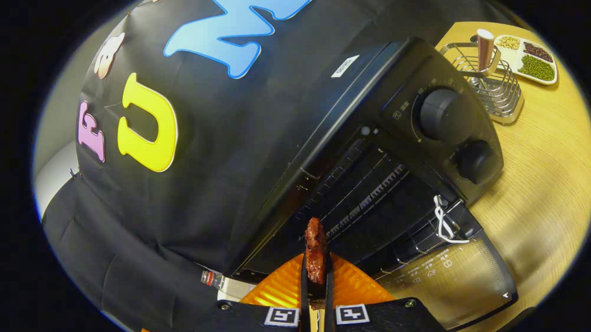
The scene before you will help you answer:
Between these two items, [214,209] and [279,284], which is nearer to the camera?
[279,284]

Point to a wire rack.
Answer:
(370, 202)

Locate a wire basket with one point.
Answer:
(491,84)

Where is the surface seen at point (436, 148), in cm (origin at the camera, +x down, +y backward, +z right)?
(-1.5, -10.1, 9.4)

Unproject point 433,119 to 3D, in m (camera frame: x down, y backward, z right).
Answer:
(-0.031, -0.083, 0.076)

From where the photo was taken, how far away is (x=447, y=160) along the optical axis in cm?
10.6

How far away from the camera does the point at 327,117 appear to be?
113 millimetres

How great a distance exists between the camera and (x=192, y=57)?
14.08 inches

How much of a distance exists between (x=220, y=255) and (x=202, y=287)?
0.325m

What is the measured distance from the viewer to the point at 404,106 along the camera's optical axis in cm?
8.7

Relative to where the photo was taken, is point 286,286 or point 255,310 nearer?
point 255,310

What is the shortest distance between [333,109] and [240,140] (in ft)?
1.380

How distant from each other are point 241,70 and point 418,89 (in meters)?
0.420

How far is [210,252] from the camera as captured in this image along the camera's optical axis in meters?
0.693

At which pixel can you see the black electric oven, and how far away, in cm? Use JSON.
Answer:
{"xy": [406, 136], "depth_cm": 9.8}

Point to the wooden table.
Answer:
(547, 160)

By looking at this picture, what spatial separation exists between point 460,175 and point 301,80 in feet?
1.257

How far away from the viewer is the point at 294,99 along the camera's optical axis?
41.9 centimetres

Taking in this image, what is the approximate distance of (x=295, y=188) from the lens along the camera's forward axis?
118 mm

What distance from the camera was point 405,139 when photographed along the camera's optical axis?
0.099 m

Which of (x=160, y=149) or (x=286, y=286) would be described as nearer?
(x=286, y=286)
